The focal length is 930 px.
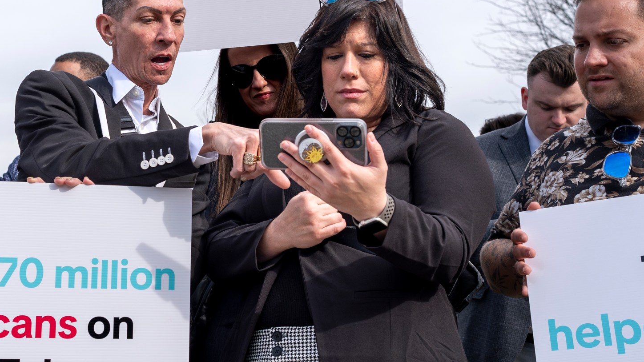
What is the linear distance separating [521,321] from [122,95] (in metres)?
2.26

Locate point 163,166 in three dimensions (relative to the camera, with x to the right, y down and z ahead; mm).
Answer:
(-512, -46, 2985)

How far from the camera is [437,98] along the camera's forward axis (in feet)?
10.1

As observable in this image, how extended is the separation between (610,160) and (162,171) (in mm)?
1535

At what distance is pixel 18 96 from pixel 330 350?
4.89 ft

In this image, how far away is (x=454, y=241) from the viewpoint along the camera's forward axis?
267 cm

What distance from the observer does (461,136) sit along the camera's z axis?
296 centimetres

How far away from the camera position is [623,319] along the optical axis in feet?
9.55

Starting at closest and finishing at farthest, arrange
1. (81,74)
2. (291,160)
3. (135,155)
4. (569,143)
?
(291,160) < (135,155) < (569,143) < (81,74)

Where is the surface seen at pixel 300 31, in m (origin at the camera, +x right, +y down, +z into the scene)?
(-0.10, -0.71, 4.43)

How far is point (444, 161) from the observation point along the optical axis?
287 cm

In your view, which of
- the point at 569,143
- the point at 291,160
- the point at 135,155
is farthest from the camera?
the point at 569,143

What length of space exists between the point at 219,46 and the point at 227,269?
1670 mm

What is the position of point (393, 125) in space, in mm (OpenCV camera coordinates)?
(224, -176, 2976)

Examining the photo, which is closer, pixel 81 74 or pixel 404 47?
pixel 404 47

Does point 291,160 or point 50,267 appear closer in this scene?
point 291,160

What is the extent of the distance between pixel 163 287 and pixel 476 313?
6.88 feet

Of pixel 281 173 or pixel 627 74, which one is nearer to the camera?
pixel 281 173

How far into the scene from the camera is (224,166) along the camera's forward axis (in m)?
3.99

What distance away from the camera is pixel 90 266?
3.03m

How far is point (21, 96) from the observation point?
128 inches

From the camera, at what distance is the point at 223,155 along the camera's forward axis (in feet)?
12.3

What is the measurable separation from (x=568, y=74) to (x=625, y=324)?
9.59ft
